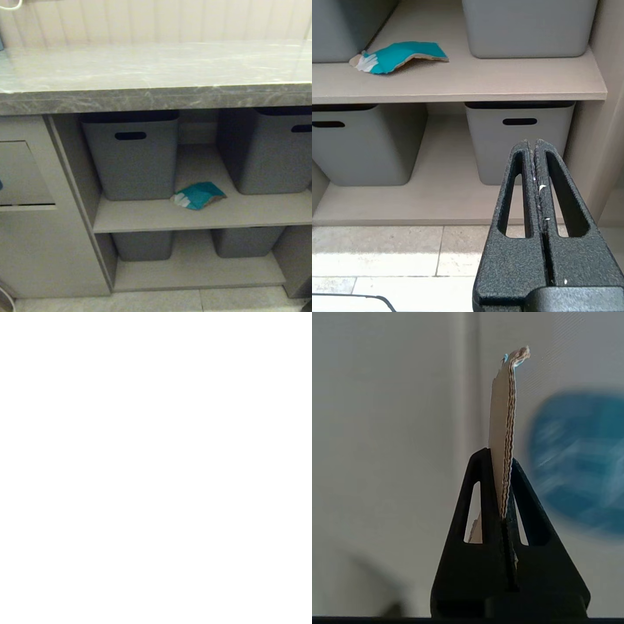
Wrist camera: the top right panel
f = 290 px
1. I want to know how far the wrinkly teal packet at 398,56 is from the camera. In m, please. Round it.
0.57 m
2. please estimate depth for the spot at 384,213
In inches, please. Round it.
34 in
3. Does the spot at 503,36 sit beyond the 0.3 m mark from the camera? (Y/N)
Y
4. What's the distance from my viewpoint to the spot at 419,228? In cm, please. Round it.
85 cm
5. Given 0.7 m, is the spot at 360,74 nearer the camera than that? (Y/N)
Y
